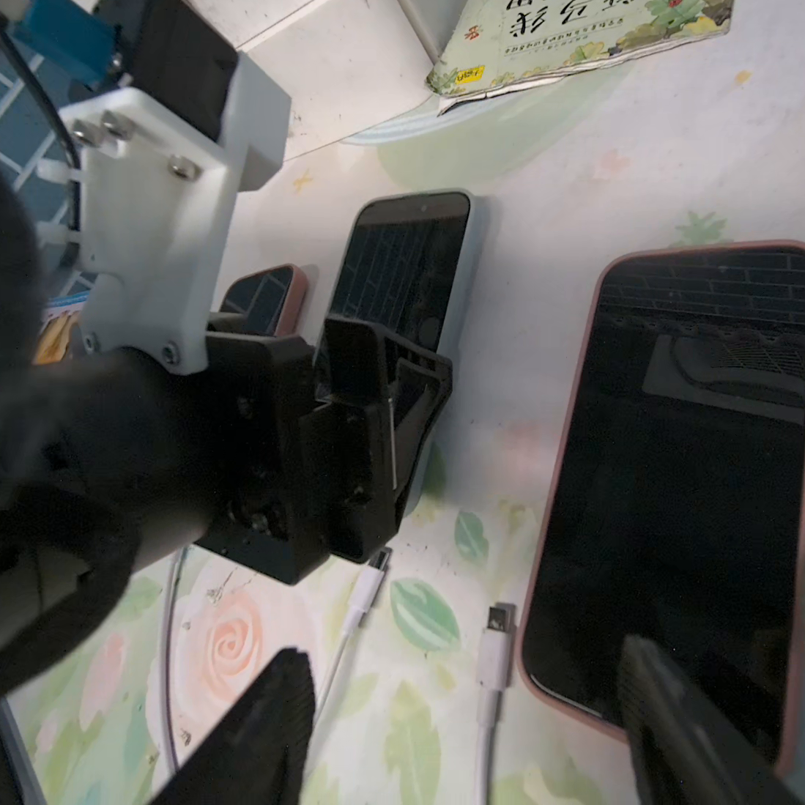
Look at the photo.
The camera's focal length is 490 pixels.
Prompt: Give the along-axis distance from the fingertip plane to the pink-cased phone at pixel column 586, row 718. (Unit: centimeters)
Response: 2.5 centimeters

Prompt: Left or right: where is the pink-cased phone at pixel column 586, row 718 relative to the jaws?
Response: right

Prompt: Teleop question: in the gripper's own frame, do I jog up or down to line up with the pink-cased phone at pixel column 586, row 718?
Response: down

